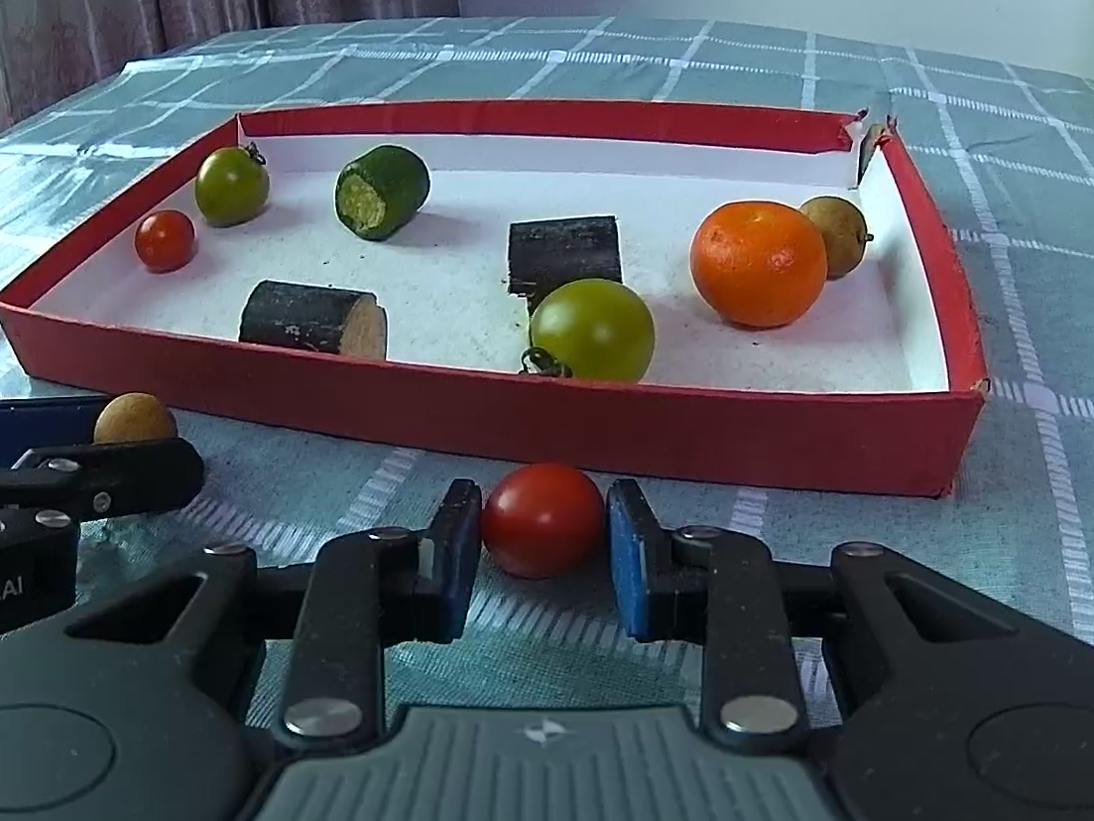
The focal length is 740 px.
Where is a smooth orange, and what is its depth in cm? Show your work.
Position in the image: (757, 257)
Endpoints: (690, 264), (826, 264)
Apparent size = 826 - 690 = 136 px
True size ≈ 4.4 cm
Distance from the camera = focal length * true size / apparent size = 740 * 4.4 / 136 = 23.9 cm
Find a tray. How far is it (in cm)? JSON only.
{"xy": [867, 396], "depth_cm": 15.3}
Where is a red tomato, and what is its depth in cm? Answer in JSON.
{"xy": [542, 521], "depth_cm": 13.4}
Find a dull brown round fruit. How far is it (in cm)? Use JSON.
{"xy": [839, 221], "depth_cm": 24.1}
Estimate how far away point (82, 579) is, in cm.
15.8
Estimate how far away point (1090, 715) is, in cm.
4.6
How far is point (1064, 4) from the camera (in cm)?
77.4
